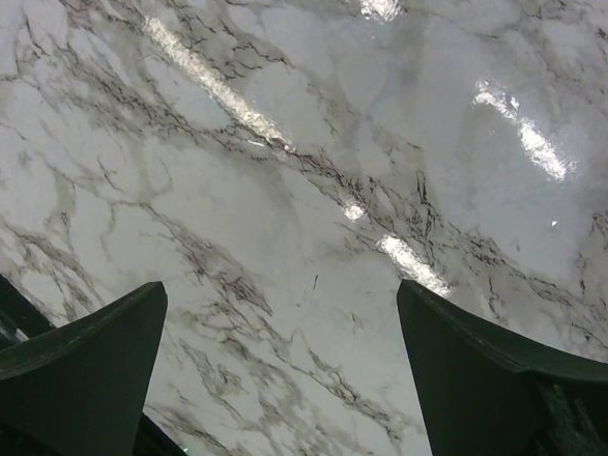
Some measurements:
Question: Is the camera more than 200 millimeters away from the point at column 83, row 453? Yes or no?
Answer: no

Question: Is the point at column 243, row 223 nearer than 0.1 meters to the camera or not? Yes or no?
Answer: no

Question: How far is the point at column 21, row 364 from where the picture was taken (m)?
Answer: 0.075 meters

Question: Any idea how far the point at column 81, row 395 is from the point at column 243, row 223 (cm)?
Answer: 21.2 centimeters

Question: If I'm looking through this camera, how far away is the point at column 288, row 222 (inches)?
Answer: 11.3 inches

